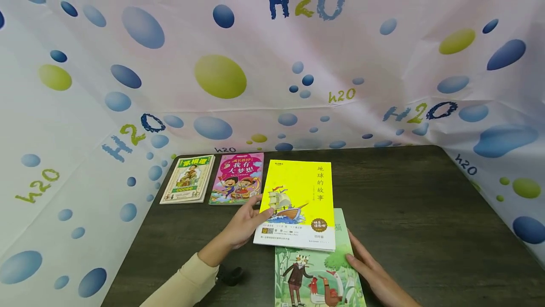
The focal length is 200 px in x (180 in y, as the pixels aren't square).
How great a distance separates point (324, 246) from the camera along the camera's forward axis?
1.286 feet

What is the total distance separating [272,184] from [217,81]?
314 millimetres

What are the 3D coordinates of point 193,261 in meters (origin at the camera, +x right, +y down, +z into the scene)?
(-0.152, 0.230, 0.383)

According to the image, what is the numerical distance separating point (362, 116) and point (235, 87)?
0.379 metres

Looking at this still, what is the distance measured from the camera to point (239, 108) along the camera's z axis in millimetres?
566

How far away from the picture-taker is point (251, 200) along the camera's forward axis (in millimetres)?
482

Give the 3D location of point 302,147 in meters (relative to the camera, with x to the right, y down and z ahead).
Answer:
(0.109, -0.024, 0.755)

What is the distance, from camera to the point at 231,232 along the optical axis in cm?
40.3

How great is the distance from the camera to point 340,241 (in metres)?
0.442

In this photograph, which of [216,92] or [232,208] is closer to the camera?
[216,92]

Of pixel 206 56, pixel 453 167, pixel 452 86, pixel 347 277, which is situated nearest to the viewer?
pixel 347 277

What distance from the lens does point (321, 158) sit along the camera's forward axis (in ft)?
2.436

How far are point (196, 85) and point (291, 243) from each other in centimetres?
46.9

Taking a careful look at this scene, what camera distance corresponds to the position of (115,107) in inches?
21.46

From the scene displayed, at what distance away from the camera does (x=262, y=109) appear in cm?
56.1

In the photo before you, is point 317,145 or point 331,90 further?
point 317,145

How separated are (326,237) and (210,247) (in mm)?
230

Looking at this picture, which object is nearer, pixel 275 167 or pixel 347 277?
pixel 347 277

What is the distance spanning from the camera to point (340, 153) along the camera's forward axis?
0.752 meters

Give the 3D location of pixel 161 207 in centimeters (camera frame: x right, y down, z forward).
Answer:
(-35.4, 19.1, 63.2)

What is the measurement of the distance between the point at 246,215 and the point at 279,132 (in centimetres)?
32.8

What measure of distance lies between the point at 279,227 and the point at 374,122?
458 millimetres

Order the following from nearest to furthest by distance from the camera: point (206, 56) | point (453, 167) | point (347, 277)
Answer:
point (347, 277) < point (206, 56) < point (453, 167)
